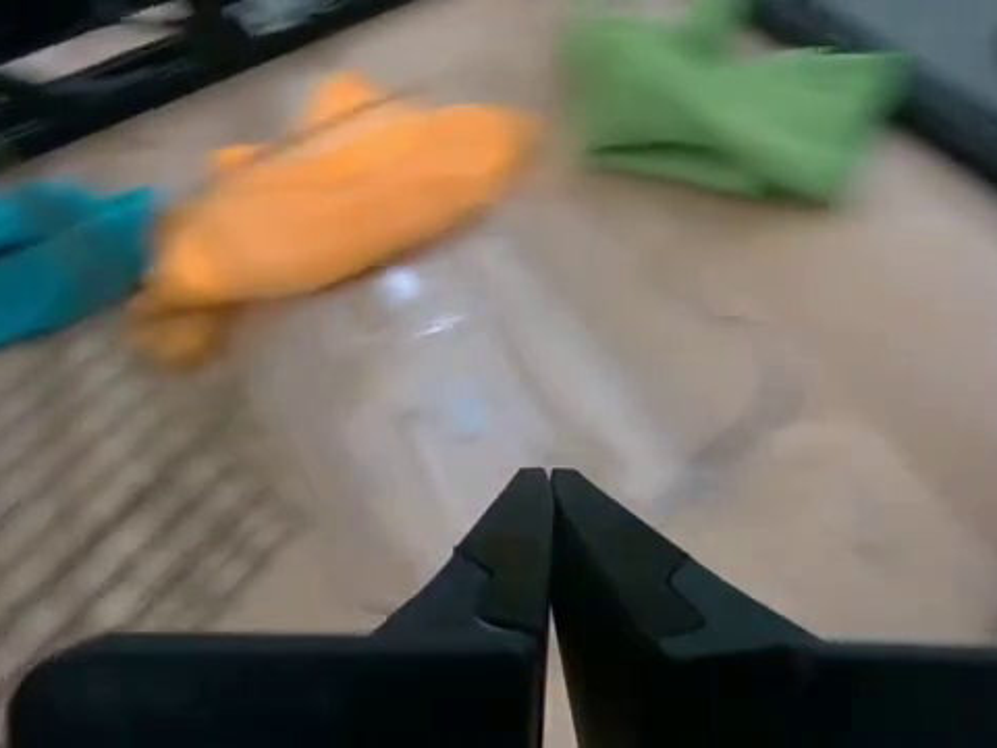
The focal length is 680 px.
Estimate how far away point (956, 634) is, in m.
0.269
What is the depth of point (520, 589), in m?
0.066
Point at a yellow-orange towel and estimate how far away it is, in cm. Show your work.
Location: (312, 210)
Edge pixels: (148, 279), (484, 106)
Size in the image = √((484 − 148)² + (279 − 106)²) = 378 px
Physical size ≈ 25.4 cm
Depth = focal length × physical size / size in the image = 680 × 25.4 / 378 = 45.7 cm
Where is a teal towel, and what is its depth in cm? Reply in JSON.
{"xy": [40, 262], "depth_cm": 44.1}
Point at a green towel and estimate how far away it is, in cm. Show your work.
Location: (757, 125)
Edge pixels: (565, 63), (879, 125)
Size in the image = √((879 − 565)² + (125 − 63)²) = 320 px
Physical size ≈ 19.8 cm
Depth = focal length × physical size / size in the image = 680 × 19.8 / 320 = 42.1 cm
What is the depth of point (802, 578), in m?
0.290
